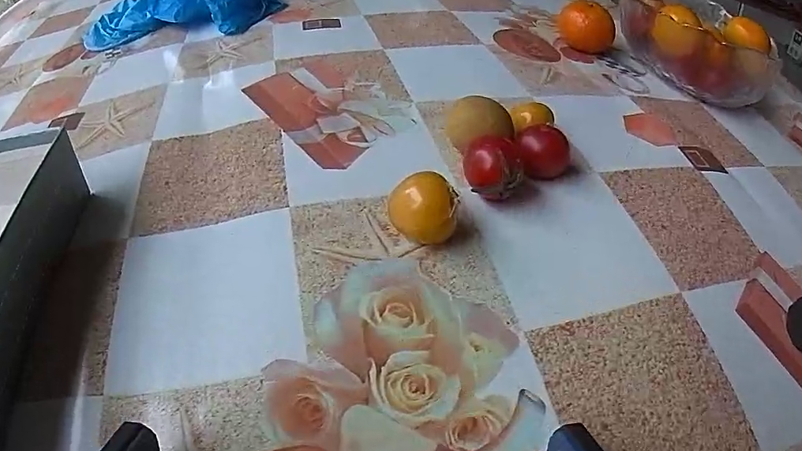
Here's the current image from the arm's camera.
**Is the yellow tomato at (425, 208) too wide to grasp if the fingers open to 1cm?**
Yes

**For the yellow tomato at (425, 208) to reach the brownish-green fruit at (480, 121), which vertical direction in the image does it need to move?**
Up

